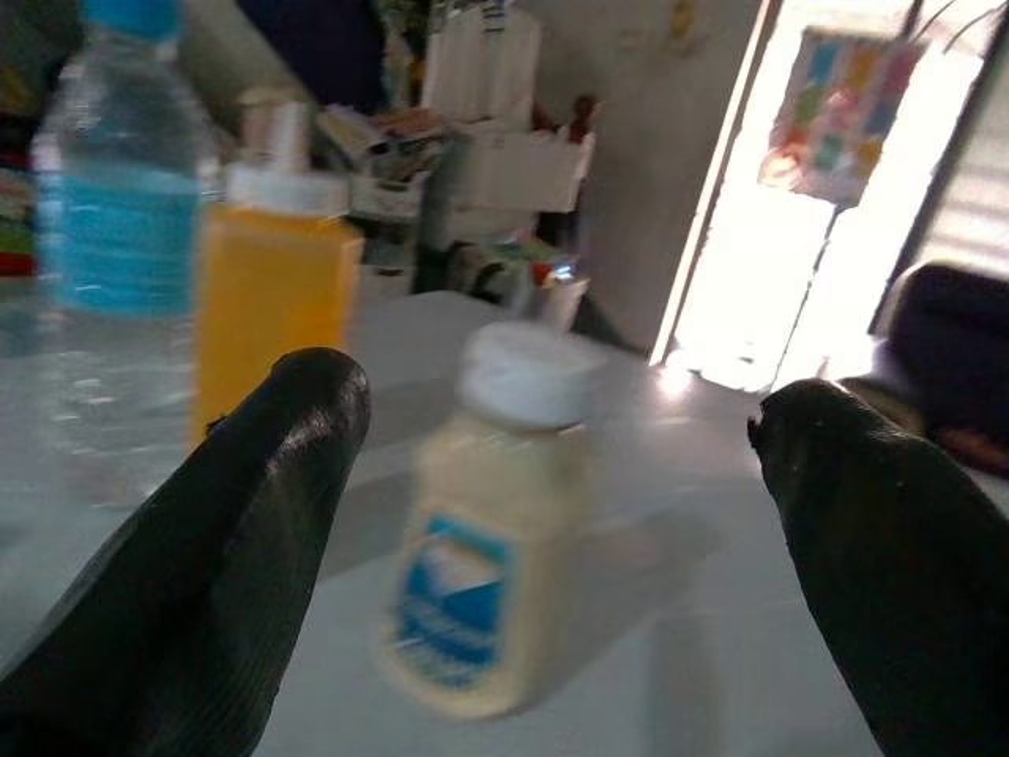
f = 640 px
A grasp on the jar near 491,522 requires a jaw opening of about 5.3 centimeters.
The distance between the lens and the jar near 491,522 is 19.3 centimeters.
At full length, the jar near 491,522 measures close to 13.8 centimeters.
